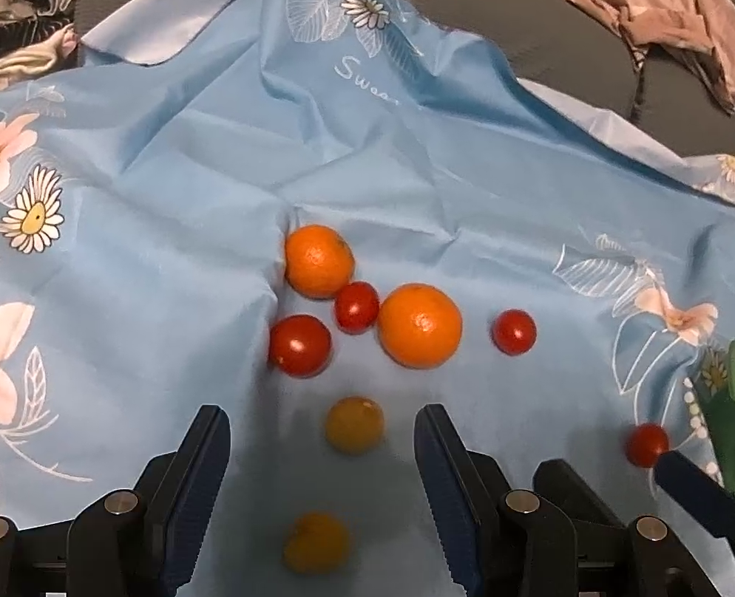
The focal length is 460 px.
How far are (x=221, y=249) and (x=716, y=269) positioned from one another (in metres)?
0.500

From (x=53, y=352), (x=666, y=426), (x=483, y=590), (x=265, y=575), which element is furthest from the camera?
(x=666, y=426)

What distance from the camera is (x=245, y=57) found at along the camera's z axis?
41.1 centimetres

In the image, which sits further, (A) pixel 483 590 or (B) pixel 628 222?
(B) pixel 628 222

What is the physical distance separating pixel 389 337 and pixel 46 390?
0.173m

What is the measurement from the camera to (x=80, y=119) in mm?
298

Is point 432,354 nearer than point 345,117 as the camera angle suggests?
Yes

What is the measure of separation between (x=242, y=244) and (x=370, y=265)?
0.082m

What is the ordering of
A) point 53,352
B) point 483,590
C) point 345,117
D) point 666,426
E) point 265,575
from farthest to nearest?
point 345,117 → point 666,426 → point 53,352 → point 265,575 → point 483,590

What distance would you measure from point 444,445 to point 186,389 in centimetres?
14.1

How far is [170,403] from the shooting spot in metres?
0.192

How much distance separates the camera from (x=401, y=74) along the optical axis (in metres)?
0.474

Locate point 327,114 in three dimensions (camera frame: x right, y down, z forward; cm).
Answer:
(-3.4, -16.7, 38.8)

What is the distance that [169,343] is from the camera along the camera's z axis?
20.9cm

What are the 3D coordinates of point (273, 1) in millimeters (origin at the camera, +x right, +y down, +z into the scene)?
(-92, -311, 397)

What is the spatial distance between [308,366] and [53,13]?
1.878 feet

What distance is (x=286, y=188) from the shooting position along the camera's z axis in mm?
297

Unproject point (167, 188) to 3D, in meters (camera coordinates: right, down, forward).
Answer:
(-0.127, -0.071, 0.265)

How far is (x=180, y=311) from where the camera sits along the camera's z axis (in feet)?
0.704

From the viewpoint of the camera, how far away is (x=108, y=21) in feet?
1.273

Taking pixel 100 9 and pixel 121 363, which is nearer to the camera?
pixel 121 363

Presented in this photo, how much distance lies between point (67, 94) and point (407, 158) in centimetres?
32.7

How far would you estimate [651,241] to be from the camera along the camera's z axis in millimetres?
413
